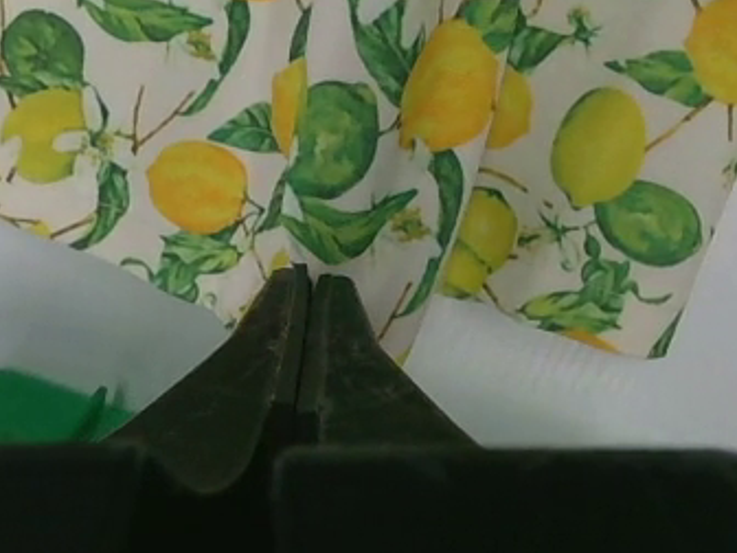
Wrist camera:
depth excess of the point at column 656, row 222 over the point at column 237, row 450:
119 mm
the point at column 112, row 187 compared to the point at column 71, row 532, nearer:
the point at column 71, row 532
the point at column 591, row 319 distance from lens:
205 mm
